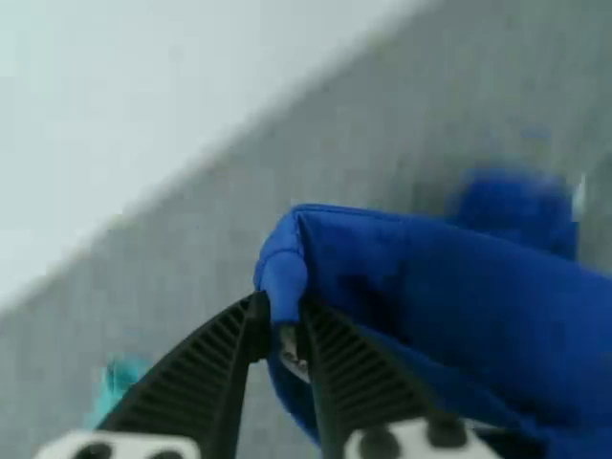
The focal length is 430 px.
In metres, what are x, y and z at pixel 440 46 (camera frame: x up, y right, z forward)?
(0.168, 0.124, 0.394)

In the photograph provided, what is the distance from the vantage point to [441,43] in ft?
1.297

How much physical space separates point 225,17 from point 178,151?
138 mm

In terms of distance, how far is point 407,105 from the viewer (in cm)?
37.9

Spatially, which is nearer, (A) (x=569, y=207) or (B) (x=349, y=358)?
(B) (x=349, y=358)

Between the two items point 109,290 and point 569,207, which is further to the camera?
point 109,290

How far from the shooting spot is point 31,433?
0.382 meters

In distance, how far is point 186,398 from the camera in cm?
8.7

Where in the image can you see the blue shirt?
(431,287)

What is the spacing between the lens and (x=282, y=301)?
0.414 ft

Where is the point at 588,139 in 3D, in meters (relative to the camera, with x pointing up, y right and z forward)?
(0.065, 0.203, 0.308)

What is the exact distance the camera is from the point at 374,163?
36.5 centimetres

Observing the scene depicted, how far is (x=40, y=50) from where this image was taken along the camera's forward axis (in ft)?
1.052

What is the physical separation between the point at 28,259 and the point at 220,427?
0.453 metres

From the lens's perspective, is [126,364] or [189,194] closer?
[126,364]

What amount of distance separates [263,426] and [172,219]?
8.46 inches

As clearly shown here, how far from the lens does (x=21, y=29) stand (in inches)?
12.01

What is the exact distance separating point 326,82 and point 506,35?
0.534 ft
